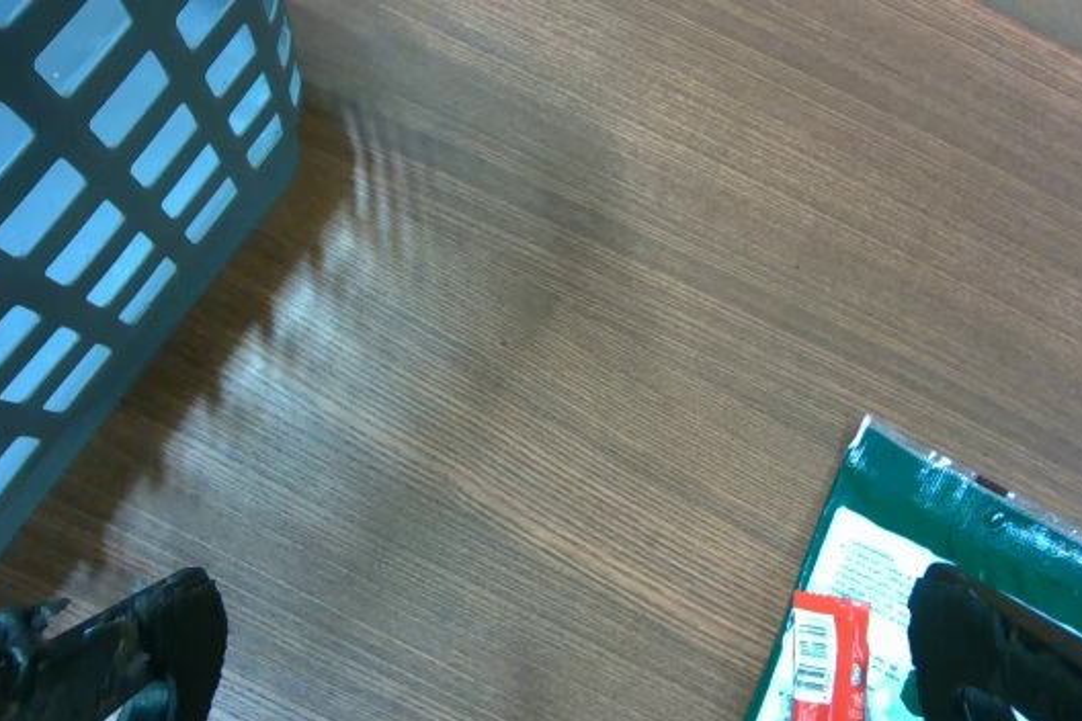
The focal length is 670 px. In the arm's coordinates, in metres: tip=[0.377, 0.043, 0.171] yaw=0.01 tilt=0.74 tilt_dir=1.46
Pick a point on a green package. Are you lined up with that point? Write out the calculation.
Green package: pixel (919, 513)
Spot straight below the gripper: (519, 577)
Offset right in the picture ≈ 0.176 m
Offset up in the picture ≈ 0.027 m
Picture right, in the arm's axes = (cos(yaw), sin(yaw)) = (cos(0.01), sin(0.01)) = (1.000, 0.010)
Picture up, in the arm's axes = (-sin(yaw), cos(yaw)) = (-0.010, 1.000)
Move = offset right × picture right + offset up × picture up = 0.176 × (1.000, 0.010) + 0.027 × (-0.010, 1.000) = (0.176, 0.029) m
New position = tip + move = (0.377, 0.043) + (0.176, 0.029) = (0.553, 0.072) m
Distance to move = √(0.176² + 0.029²) = 0.178 m
Lined up (within 0.02 m)? 0.178 ≥ 0.02, so no
